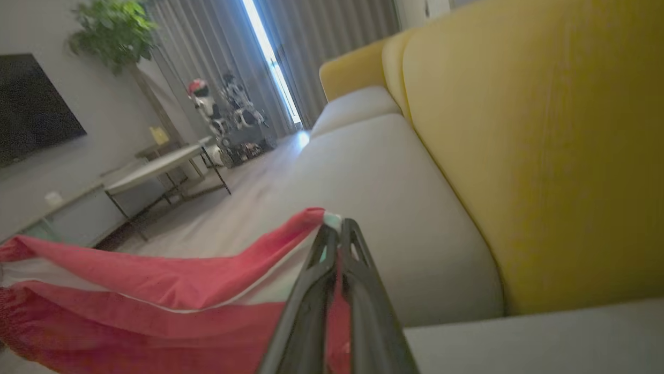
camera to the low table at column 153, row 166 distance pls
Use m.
2.08
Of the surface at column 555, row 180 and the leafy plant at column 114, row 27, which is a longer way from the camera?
leafy plant at column 114, row 27
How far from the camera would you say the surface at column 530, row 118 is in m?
0.30
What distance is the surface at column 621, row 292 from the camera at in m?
0.33
